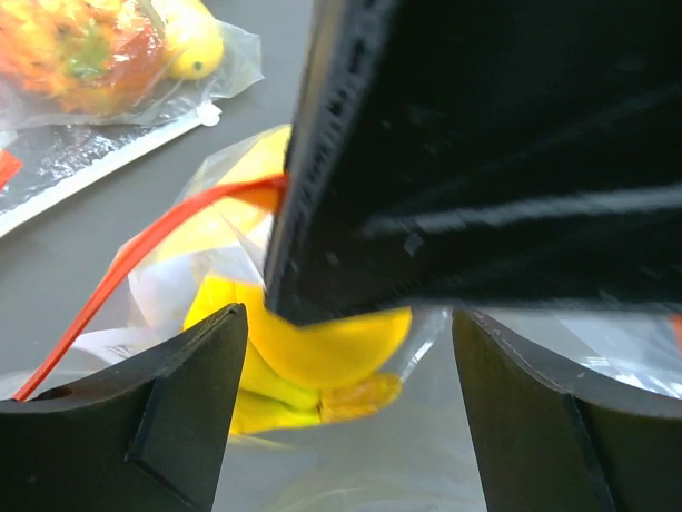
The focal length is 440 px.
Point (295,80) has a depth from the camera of 37 cm.
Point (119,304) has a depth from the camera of 29 cm.
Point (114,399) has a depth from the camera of 7 cm.
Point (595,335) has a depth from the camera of 28 cm.
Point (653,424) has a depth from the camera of 5 cm.
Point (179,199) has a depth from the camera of 32 cm.
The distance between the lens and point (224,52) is 32 cm.
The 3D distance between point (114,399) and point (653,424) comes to 8 cm.
